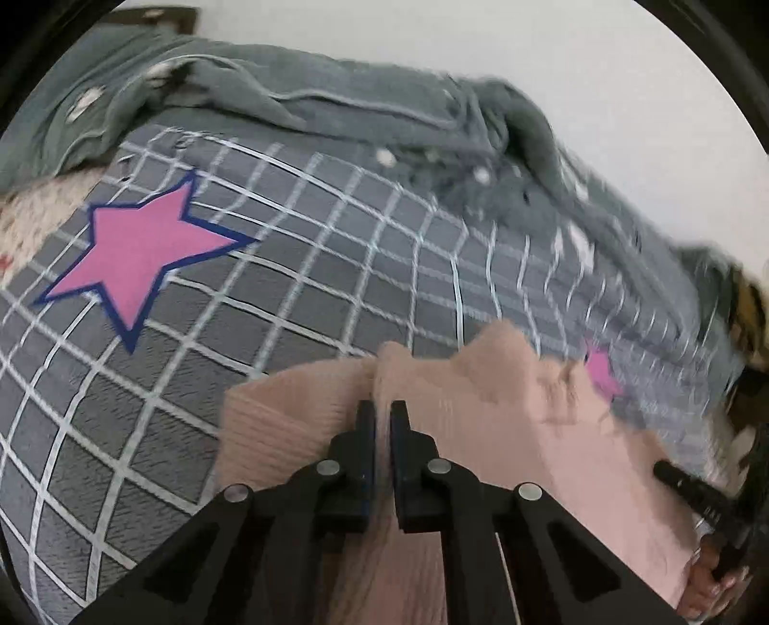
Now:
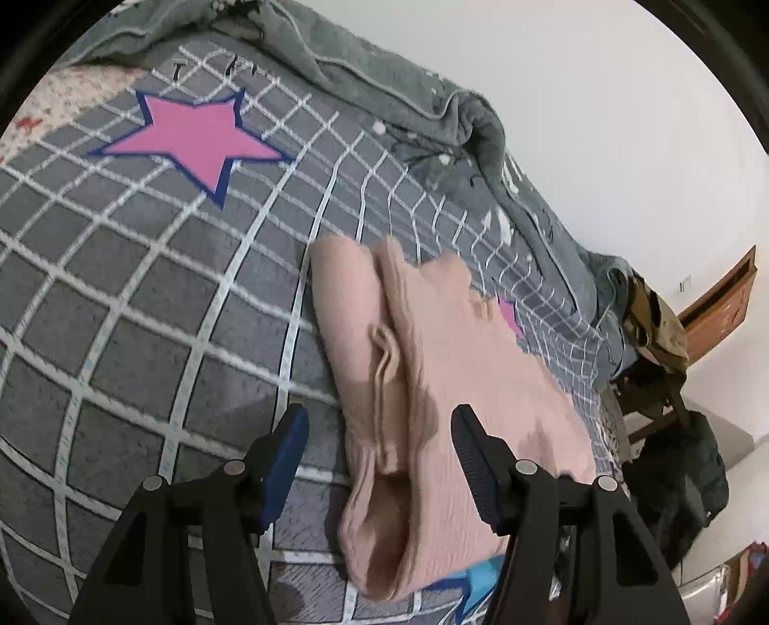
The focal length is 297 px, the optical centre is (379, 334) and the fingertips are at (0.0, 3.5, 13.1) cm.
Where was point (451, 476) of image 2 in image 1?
out of view
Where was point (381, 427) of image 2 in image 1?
out of view
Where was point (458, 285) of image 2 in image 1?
[517, 372]
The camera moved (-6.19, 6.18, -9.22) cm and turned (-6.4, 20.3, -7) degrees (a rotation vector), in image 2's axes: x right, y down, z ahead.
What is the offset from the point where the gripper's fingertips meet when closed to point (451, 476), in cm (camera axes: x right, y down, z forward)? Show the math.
In image 1: out of view, so can't triangulate
Depth ≈ 12.6 cm
Right of the camera ≈ 3.4 cm
Down from the camera ≈ 6.7 cm
Offset = (right, down, depth) - fingertips = (3.4, 6.7, 12.6) - (0.0, 3.5, 13.1) = (3.4, 3.2, -0.5) cm
Would closing now pinch that exact spot? no
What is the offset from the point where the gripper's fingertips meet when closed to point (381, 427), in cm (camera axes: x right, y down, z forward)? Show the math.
In image 1: out of view, so can't triangulate
Depth ≈ 13.0 cm
Right of the camera = (x - centre x) * depth / focal length = (381 - 379) * 13.0 / 297 = 0.1 cm
Down from the camera = (y - centre y) * depth / focal length = (427 - 334) * 13.0 / 297 = 4.1 cm
Offset = (right, down, depth) - fingertips = (0.1, 4.1, 13.0) - (0.0, 3.5, 13.1) = (0.1, 0.6, -0.1) cm
Would closing now pinch that exact spot? yes
